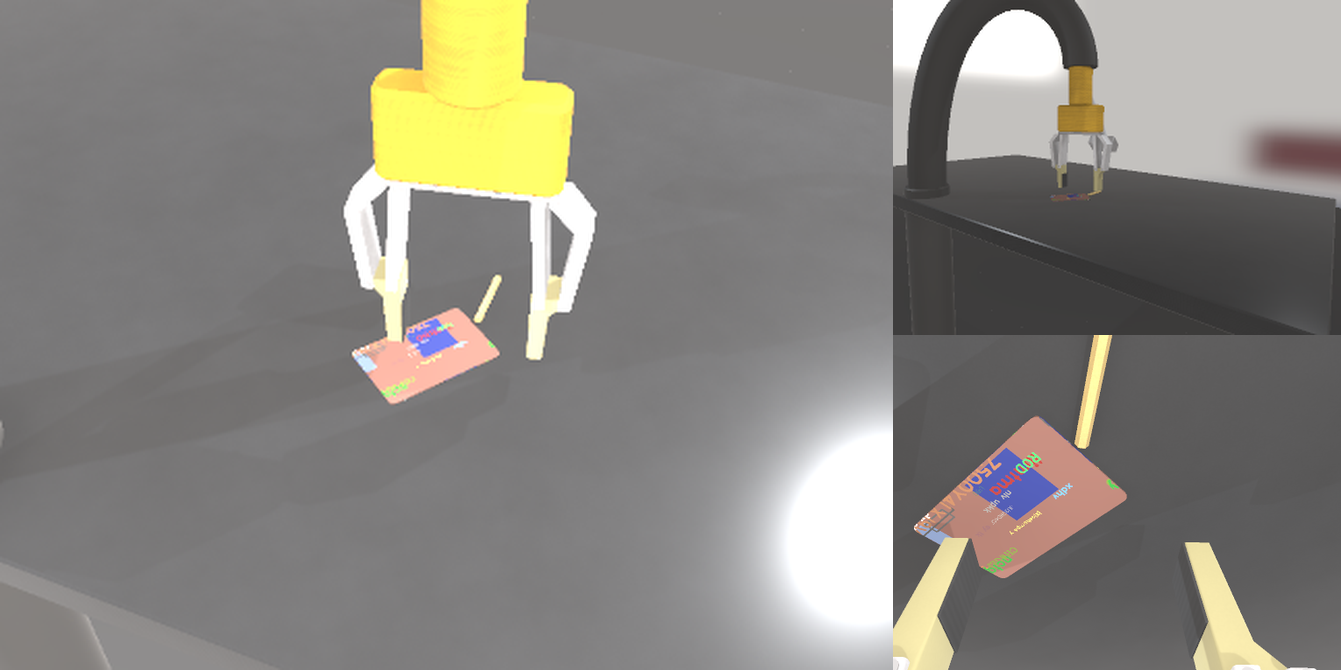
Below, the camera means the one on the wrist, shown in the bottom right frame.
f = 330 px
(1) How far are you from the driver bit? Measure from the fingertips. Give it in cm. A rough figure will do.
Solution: 7
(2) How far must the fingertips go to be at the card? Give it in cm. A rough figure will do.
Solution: 3
